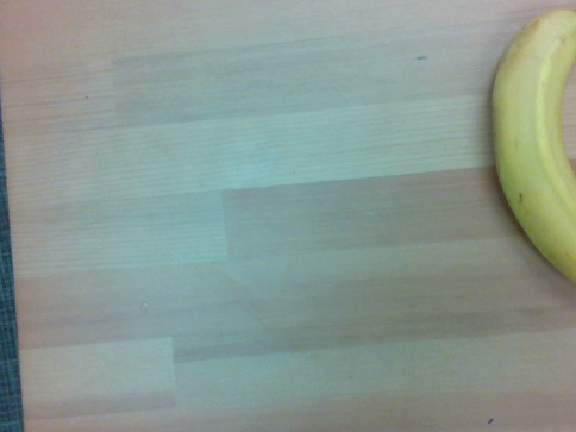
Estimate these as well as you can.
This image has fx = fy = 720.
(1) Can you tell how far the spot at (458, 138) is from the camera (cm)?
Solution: 42.8 cm
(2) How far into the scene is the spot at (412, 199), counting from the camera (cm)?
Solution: 42.9 cm
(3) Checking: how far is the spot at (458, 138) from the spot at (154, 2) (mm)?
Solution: 201 mm
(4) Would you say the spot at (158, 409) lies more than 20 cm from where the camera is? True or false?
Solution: true
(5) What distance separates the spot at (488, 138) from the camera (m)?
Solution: 0.428 m
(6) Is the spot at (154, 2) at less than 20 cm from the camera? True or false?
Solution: false
